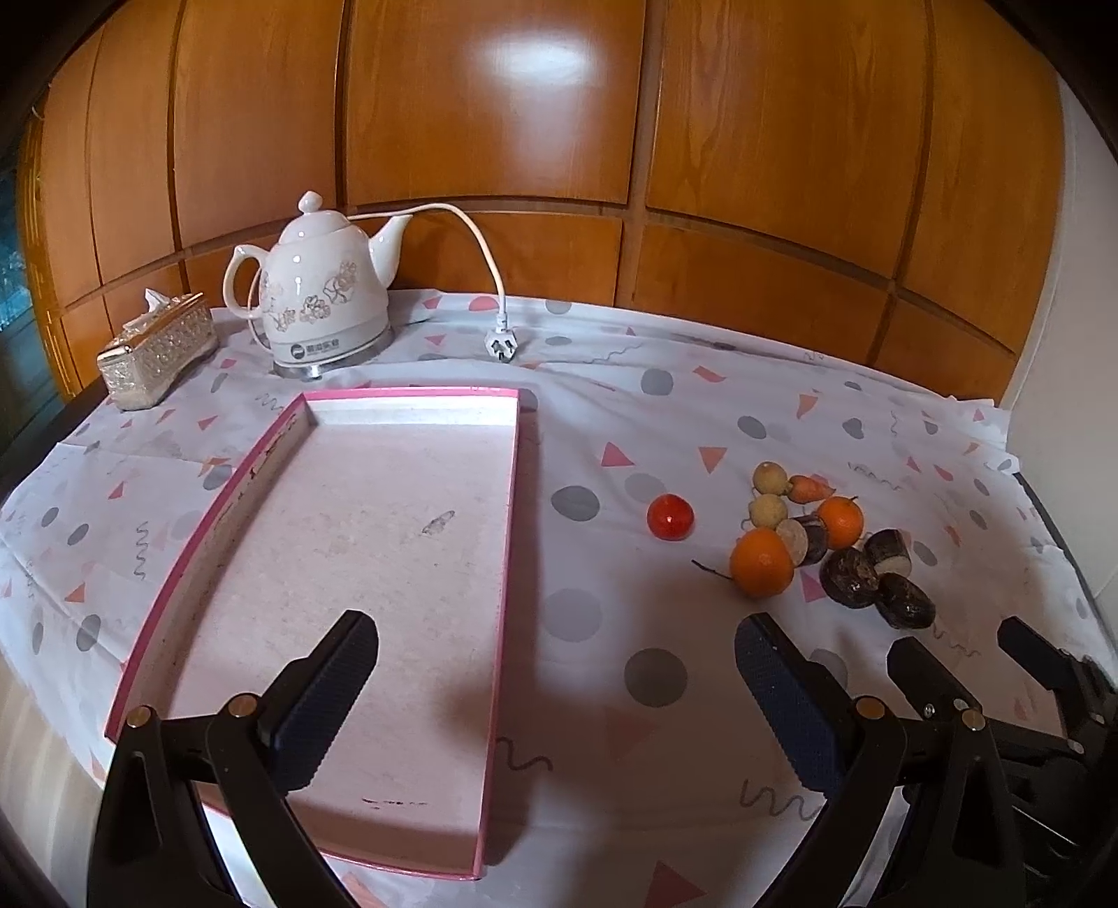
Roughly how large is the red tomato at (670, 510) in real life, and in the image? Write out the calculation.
Physical size ≈ 2.7 cm
Endpoints: (670, 494), (670, 540)
Size in pixels = 540 − 494 = 46 px
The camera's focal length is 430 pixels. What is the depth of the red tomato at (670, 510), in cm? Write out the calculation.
Distance = focal length × physical size ÷ size in pixels = 430 × 2.7 ÷ 46 = 25.2 cm
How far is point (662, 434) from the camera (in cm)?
33.8
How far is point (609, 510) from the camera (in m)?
0.27
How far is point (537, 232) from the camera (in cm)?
45.4
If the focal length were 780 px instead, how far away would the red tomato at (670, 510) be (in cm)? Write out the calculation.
Distance = focal length × physical size ÷ size in pixels = 780 × 2.7 ÷ 46 = 45.8 cm
